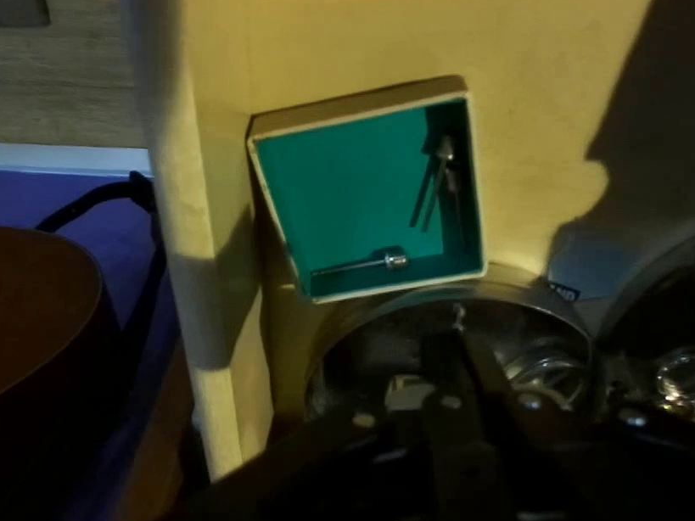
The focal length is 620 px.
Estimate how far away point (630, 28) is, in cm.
18.6
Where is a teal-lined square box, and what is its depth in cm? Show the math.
Pixel: (355, 152)
Edge pixels: (269, 209), (477, 174)
Apparent span = sqrt((477 - 269)**2 + (209 - 174)**2) = 211 px
True span ~ 7.1 cm
Distance = focal length * true span / apparent span = 620 * 7.1 / 211 = 20.9 cm
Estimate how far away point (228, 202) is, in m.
0.18
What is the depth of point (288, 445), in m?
0.11
